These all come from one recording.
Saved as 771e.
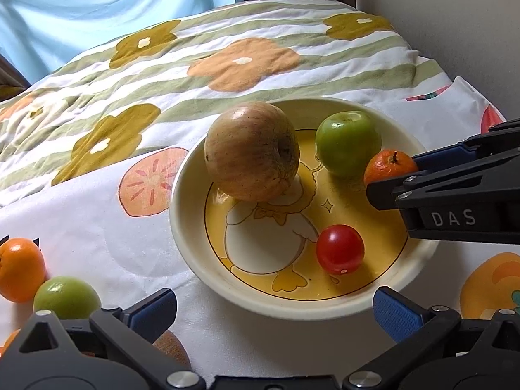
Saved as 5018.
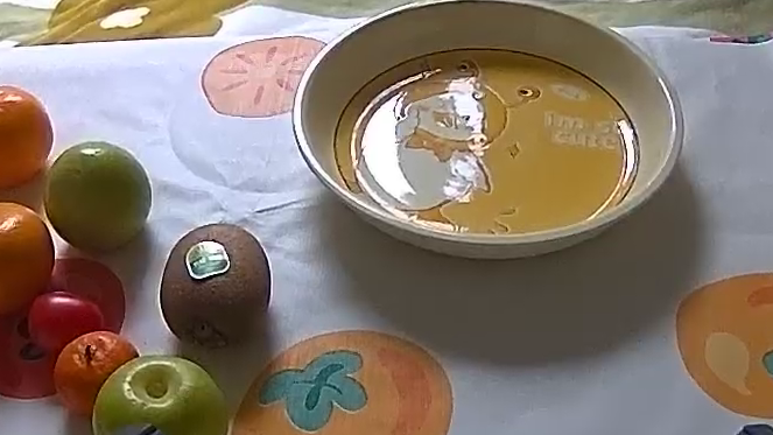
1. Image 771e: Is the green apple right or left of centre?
right
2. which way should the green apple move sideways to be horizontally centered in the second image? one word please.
right
